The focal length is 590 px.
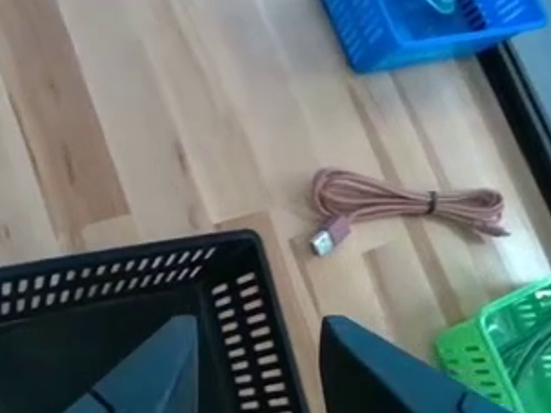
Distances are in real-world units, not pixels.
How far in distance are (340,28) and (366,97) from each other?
2.05 inches

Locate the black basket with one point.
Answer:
(102, 362)

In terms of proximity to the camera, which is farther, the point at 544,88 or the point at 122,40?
the point at 544,88

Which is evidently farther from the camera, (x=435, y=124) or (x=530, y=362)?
(x=435, y=124)

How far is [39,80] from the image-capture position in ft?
1.055

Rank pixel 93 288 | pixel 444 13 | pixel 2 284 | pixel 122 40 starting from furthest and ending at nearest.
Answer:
1. pixel 444 13
2. pixel 122 40
3. pixel 93 288
4. pixel 2 284

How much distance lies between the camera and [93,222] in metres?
0.310

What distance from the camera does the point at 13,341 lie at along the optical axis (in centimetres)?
27.1

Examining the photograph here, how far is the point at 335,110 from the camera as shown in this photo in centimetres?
41.8

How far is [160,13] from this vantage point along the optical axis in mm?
375

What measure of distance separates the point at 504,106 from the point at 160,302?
335mm

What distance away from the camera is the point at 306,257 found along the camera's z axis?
14.52 inches

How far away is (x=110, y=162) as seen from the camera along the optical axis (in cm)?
32.6

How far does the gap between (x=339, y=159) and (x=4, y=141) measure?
213 millimetres

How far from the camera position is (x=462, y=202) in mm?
436

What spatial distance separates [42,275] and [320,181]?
0.628ft

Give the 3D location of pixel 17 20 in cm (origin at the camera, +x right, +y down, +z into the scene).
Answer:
(-14.8, -10.6, 32.7)

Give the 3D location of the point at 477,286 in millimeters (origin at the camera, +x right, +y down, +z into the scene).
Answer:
(140, 57, 428)
